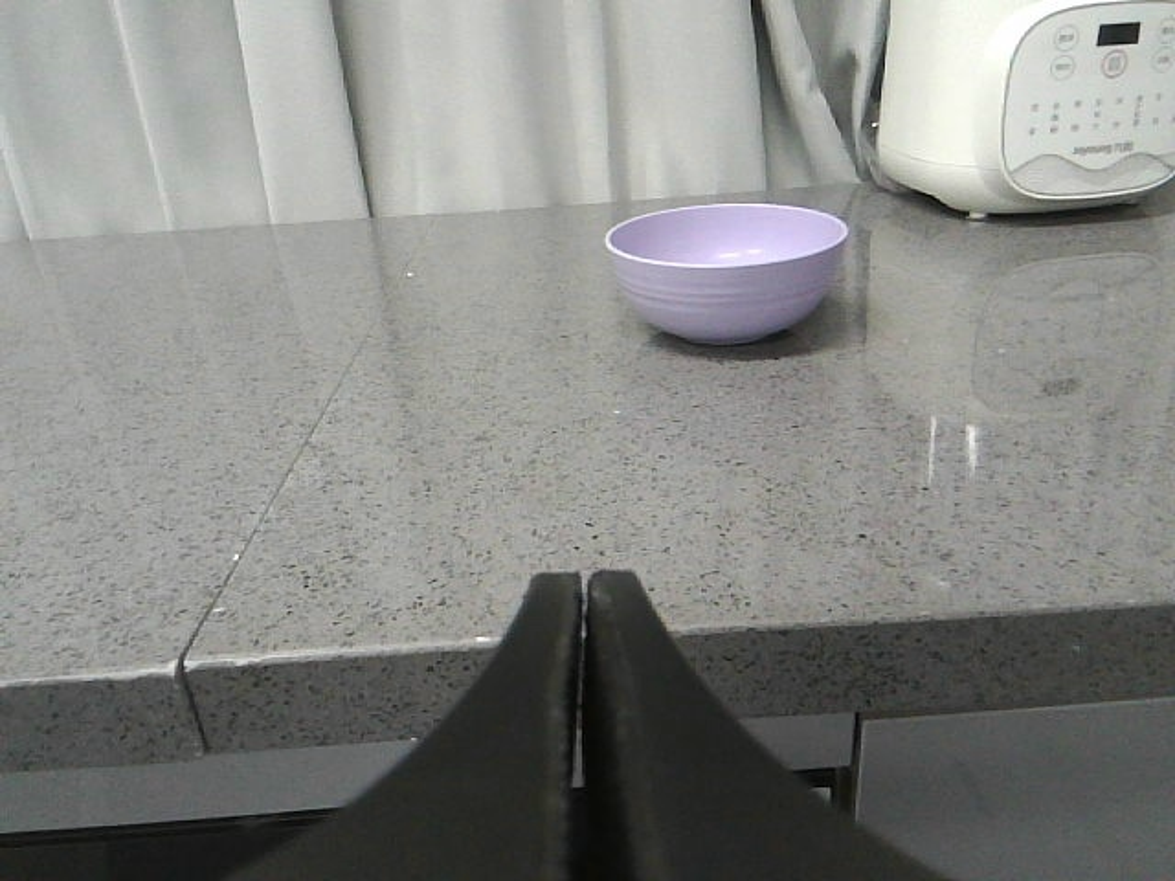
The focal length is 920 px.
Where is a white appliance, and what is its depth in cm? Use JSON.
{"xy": [1025, 105], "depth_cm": 65.1}
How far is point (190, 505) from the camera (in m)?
0.40
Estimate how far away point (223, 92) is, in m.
0.85
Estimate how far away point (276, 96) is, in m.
0.84
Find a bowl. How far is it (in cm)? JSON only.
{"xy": [716, 274], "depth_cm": 46.3}
